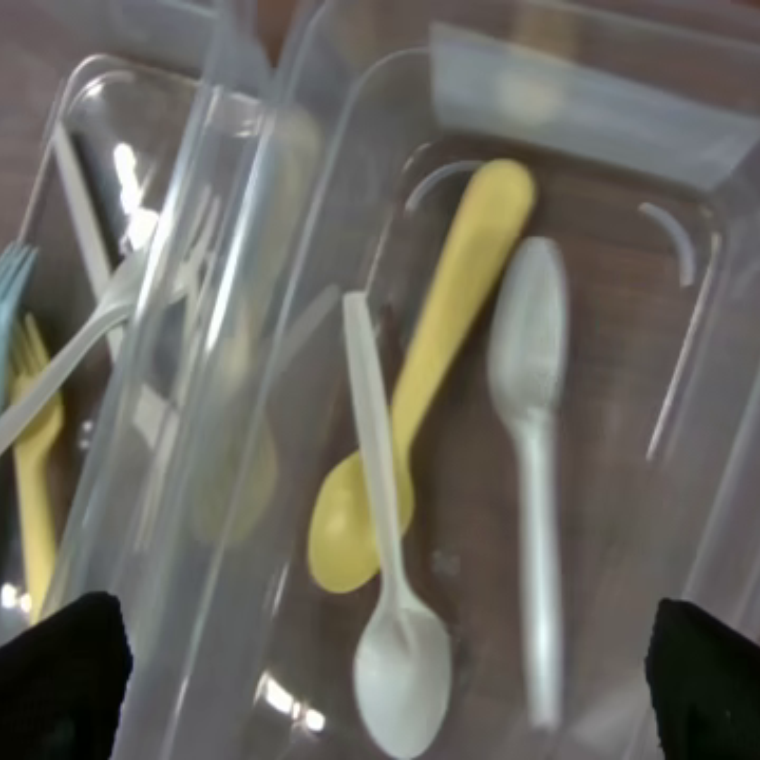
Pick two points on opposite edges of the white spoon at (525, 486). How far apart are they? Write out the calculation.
True span: about 15.5 cm
Edge pixels: (523, 672), (529, 239)
Span in the image = sqrt((529 - 523)^2 + (672 - 239)^2) = 433 px
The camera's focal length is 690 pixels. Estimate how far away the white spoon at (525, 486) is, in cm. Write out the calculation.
Depth = focal length * true span / span in the image = 690 * 15.5 / 433 = 24.7 cm
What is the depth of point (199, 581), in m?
0.27
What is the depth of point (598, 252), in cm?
23.7
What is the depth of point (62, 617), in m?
0.08
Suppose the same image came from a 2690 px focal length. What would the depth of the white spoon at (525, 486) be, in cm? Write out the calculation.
Depth = focal length * true span / span in the image = 2690 * 15.5 / 433 = 96.3 cm
